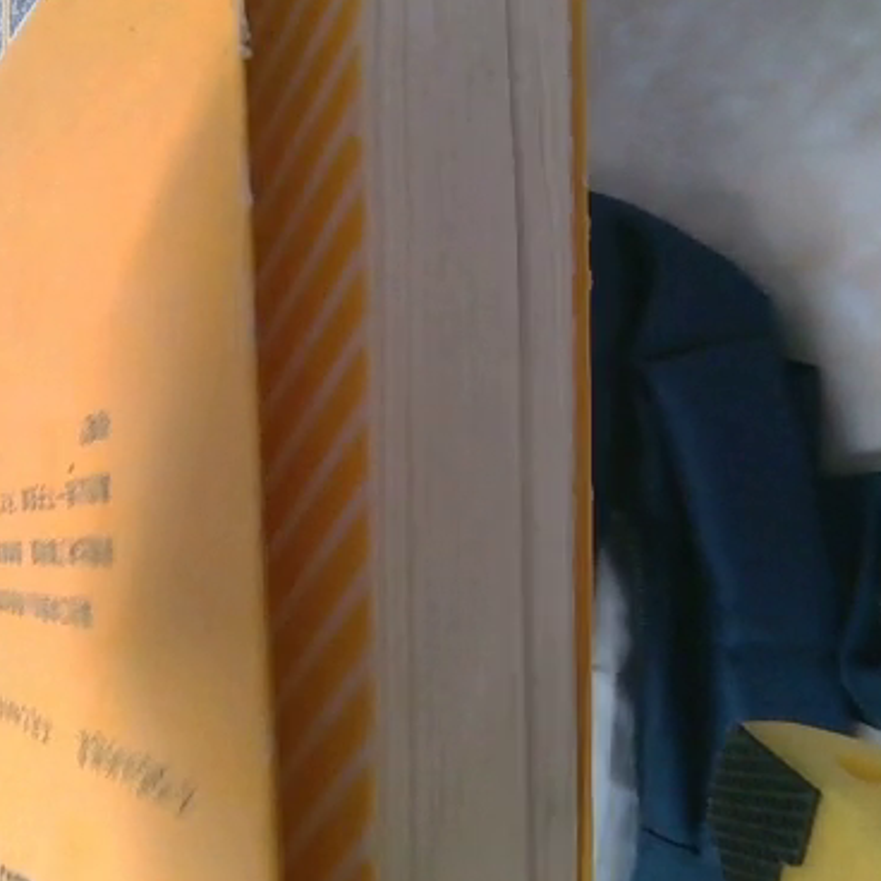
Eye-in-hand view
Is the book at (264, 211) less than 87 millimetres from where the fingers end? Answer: Yes.
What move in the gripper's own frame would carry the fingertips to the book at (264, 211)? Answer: Left 7 millimetres, up 54 millimetres and forward 9 millimetres.
